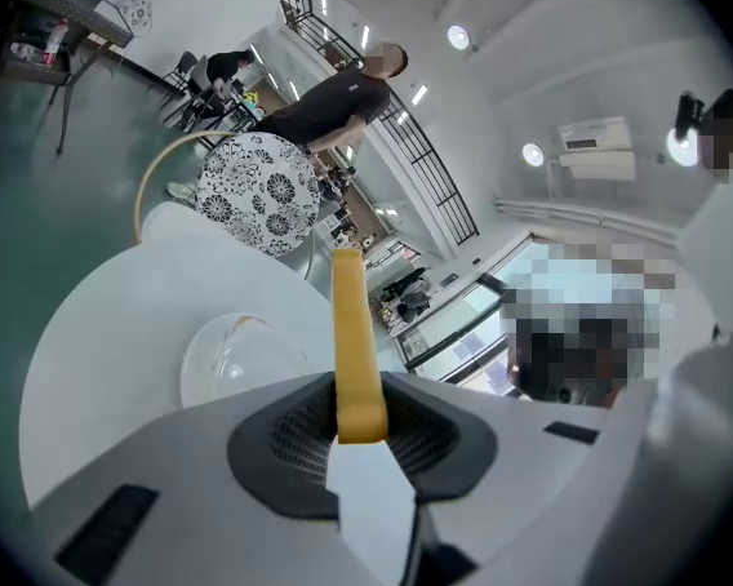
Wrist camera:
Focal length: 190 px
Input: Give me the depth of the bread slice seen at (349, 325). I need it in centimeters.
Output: 10.9 cm.
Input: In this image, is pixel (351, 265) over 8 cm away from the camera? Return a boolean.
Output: True
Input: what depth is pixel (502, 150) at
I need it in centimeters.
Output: 402.7 cm.
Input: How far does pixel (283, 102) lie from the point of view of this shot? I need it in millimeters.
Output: 4090 mm.
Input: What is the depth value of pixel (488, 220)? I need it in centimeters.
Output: 526.7 cm.
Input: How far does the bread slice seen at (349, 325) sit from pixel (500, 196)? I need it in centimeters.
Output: 687.1 cm.
